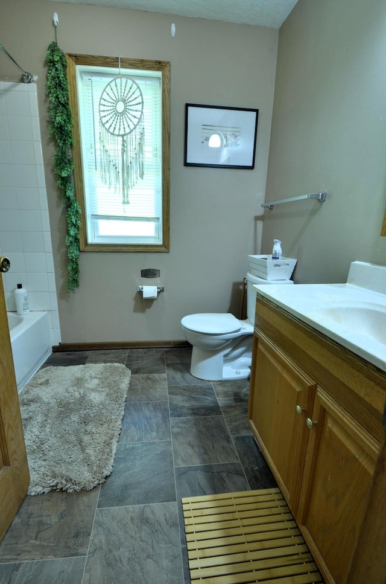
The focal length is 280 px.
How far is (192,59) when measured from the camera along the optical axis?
6.69 ft

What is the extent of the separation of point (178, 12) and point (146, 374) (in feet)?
8.51

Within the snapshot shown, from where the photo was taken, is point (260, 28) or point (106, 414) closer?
point (106, 414)

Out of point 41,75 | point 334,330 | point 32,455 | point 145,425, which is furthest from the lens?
point 41,75

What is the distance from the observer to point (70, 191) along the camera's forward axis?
2066mm

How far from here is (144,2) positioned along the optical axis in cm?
185

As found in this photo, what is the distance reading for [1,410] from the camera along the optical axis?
1006 mm

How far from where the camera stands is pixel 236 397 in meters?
1.86

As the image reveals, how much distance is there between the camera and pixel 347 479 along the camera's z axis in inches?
27.8

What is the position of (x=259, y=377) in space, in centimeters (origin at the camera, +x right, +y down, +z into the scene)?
(31, 40, 129)

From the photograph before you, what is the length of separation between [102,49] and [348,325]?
7.81ft

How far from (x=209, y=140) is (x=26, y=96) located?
1336 mm

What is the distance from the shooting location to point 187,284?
2434 millimetres

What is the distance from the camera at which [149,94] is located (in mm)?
2104

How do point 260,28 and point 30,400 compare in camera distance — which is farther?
point 260,28

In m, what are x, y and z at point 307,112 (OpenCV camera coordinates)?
(0.71, -1.10, 1.70)

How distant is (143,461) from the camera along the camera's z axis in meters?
1.33

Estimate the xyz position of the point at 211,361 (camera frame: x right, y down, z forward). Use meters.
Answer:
(0.14, 0.50, 2.01)

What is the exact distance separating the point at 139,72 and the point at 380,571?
265 centimetres

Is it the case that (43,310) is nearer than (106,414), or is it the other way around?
(106,414)

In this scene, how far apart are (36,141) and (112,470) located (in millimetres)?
2199

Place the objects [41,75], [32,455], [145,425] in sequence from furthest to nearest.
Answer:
[41,75] > [145,425] > [32,455]

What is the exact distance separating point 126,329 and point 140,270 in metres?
0.55
